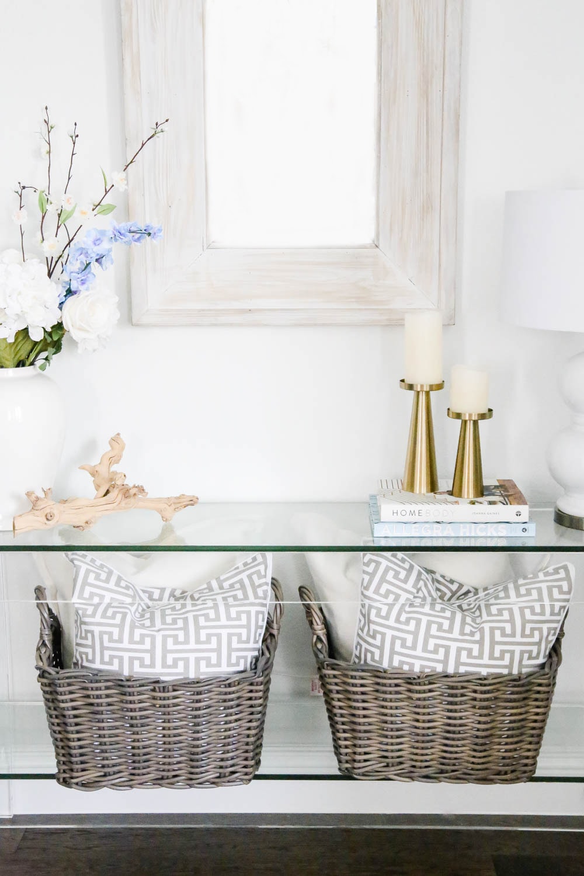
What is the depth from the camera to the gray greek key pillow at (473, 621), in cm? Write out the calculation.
Edges: (359, 608), (564, 621)
Actual size across the view ≈ 36.2 cm
Size in the image = √((564 - 359)² + (621 - 608)²) = 205 px
Focal length ≈ 790 px
Distance from the camera = focal length × actual size / size in the image = 790 × 36.2 / 205 = 139.5 cm
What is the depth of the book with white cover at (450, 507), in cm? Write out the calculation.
Edges: (377, 501), (527, 501)
Actual size across the view ≈ 25.9 cm
Size in the image = 527 - 377 = 150 px
Distance from the camera = focal length × actual size / size in the image = 790 × 25.9 / 150 = 136.4 cm
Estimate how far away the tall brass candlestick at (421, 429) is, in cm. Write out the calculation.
Edges: (421, 384), (416, 494)
Actual size across the view ≈ 20.3 cm
Size in the image = √((421 - 416)² + (494 - 384)²) = 110 px
Distance from the camera = focal length × actual size / size in the image = 790 × 20.3 / 110 = 145.8 cm
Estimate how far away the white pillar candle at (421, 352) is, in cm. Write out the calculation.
Edges: (423, 310), (423, 385)
Actual size across the view ≈ 13.3 cm
Size in the image = 385 - 310 = 75 px
Distance from the camera = focal length × actual size / size in the image = 790 × 13.3 / 75 = 140.1 cm
